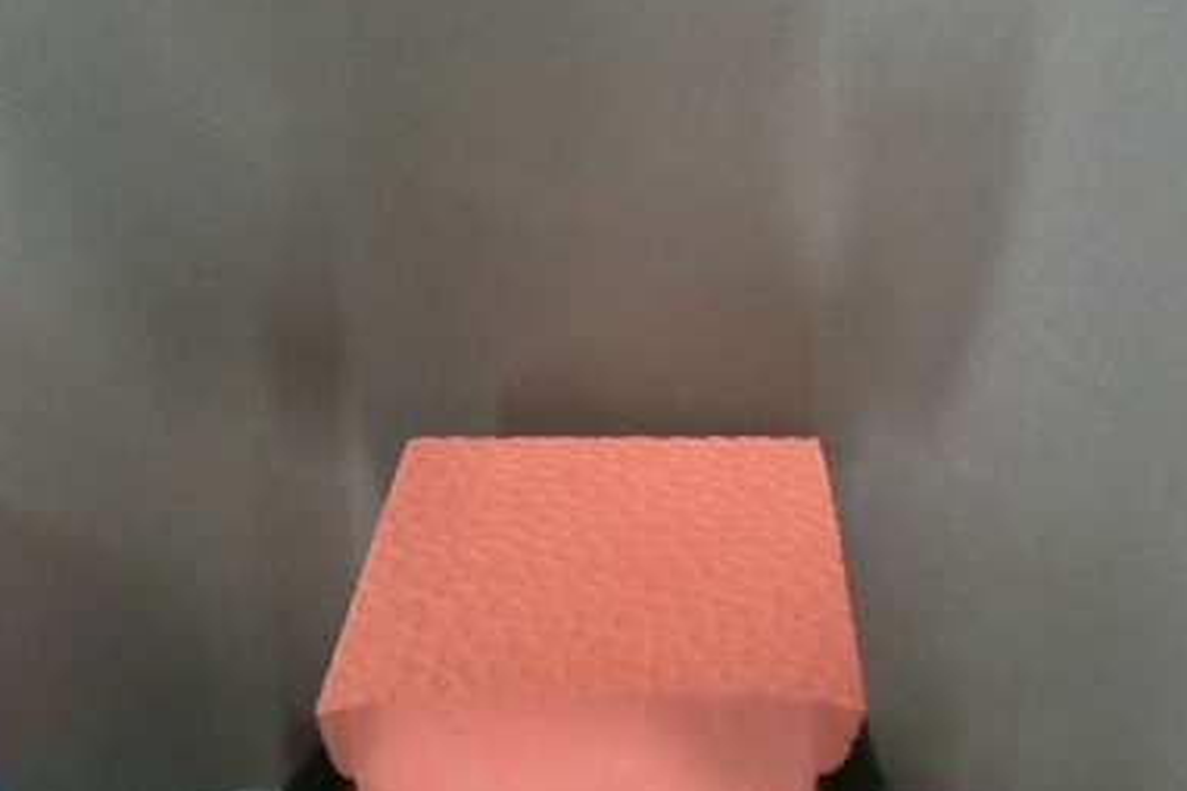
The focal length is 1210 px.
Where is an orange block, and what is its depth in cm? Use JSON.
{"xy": [596, 639], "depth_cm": 12.9}
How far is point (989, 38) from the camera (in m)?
0.16
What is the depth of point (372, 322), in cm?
18.1
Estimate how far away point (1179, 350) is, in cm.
17.5
